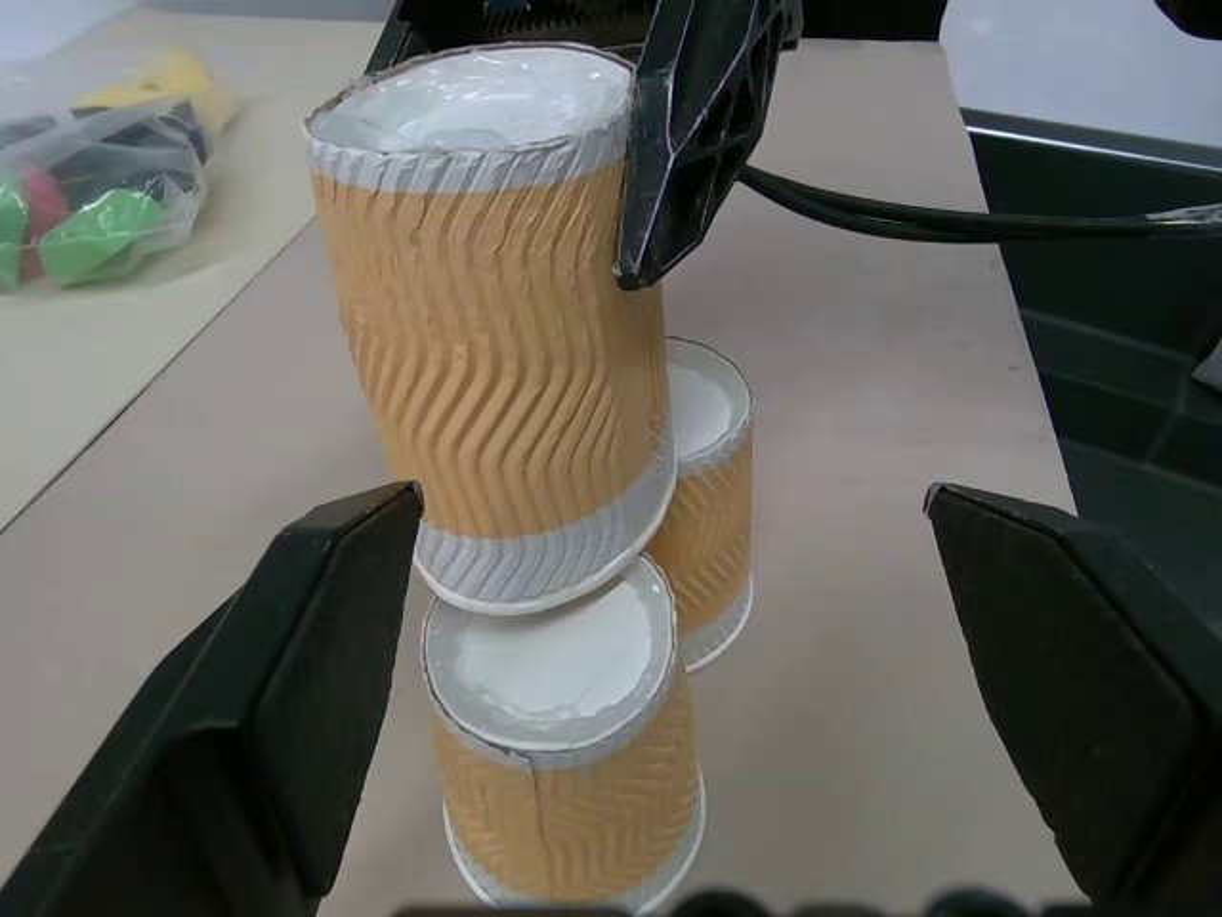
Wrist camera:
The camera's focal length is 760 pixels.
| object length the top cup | 10.1 centimetres |
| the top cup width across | 5.3 centimetres |
